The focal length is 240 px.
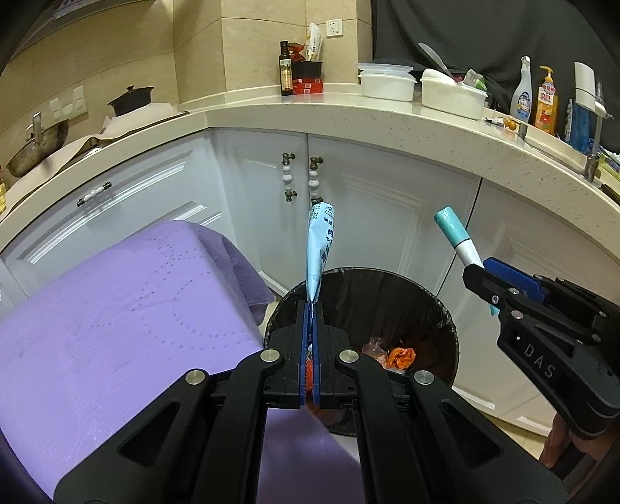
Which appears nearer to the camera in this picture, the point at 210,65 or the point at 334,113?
the point at 334,113

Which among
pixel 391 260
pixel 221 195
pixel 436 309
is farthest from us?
pixel 221 195

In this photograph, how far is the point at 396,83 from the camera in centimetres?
54.0

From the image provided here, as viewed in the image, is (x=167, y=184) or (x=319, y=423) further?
(x=167, y=184)

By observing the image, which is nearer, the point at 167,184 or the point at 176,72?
the point at 167,184

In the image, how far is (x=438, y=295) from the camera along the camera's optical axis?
0.441 m

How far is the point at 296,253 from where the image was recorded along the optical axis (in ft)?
2.290

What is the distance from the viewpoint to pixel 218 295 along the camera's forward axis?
8.13 inches

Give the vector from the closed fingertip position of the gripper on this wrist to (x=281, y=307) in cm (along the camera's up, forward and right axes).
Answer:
(-4.9, 21.9, -4.4)

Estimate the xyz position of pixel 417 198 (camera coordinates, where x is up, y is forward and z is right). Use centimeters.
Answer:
(8.9, 37.3, 18.0)

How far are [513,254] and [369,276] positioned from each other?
0.259 metres

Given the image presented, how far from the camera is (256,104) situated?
1.503 feet

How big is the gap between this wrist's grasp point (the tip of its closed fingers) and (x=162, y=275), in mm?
186

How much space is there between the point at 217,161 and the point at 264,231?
0.969 feet

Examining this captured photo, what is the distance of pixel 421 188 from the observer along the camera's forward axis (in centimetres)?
35.9

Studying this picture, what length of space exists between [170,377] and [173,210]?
2.220ft

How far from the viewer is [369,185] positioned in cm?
42.8

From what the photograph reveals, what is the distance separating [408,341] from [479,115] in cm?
54.1

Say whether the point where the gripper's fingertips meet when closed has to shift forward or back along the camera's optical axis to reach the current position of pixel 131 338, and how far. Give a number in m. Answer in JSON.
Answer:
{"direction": "forward", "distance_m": 0.029}

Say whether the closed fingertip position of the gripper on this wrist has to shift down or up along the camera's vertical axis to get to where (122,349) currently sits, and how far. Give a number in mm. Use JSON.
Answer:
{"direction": "down", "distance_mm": 52}

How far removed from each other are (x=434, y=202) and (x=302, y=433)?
372mm

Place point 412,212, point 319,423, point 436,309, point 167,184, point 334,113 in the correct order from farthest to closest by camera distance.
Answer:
point 167,184
point 412,212
point 334,113
point 436,309
point 319,423

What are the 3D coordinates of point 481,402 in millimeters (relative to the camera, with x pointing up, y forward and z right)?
(-459, 476, 515)

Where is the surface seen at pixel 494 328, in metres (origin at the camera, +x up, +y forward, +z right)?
(-0.159, 0.368, 0.377)

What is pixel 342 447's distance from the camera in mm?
110

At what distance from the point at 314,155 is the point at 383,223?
197 millimetres

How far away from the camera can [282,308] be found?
34.9cm
